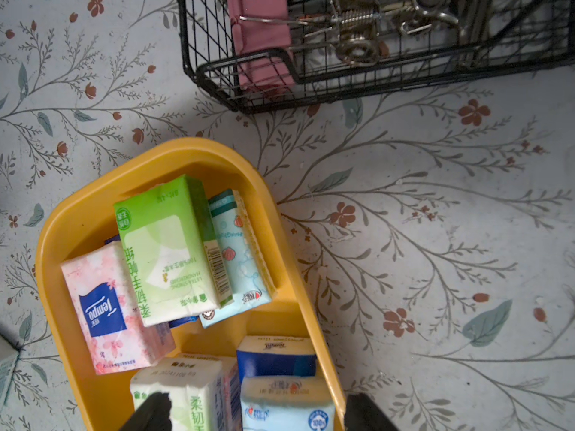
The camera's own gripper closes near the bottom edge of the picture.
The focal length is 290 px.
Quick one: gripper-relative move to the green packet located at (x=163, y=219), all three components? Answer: left: 57 millimetres, up: 25 millimetres, forward: 91 millimetres
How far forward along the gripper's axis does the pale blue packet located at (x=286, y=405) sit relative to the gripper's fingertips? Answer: 43 millimetres
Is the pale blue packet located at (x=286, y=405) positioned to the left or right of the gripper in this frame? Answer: right
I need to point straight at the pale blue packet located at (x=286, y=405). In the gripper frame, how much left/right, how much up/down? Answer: right: 13 millimetres, down: 58 millimetres
